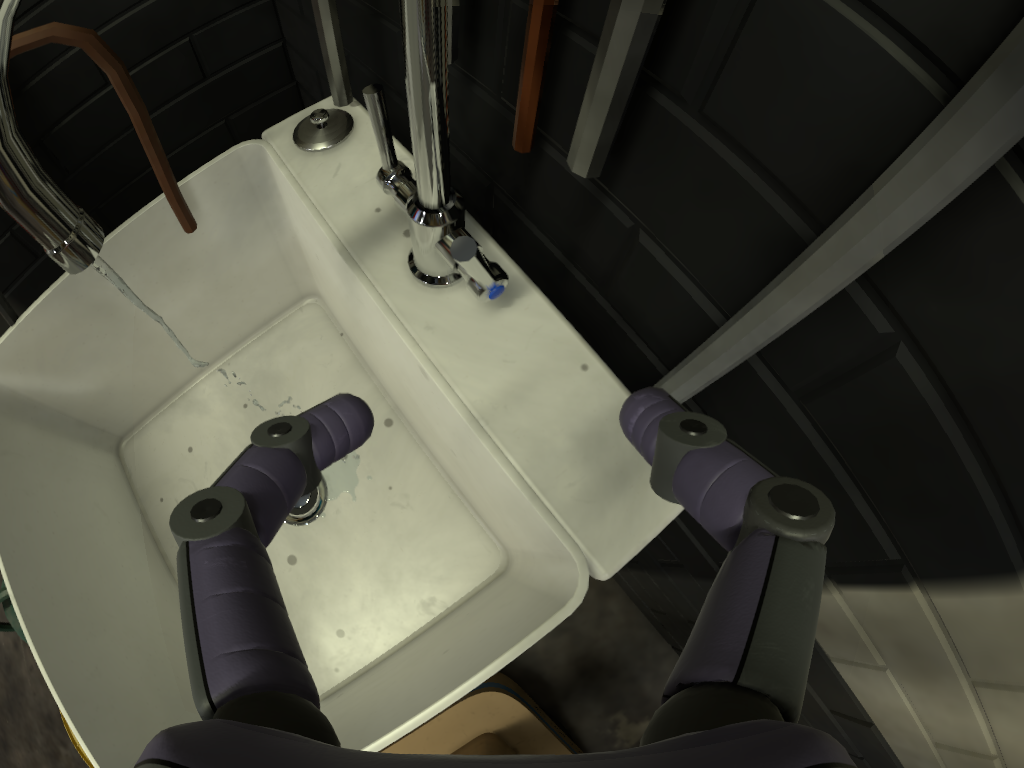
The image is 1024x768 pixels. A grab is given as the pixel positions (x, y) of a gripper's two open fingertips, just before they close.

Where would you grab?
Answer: [[382, 251], [499, 229]]

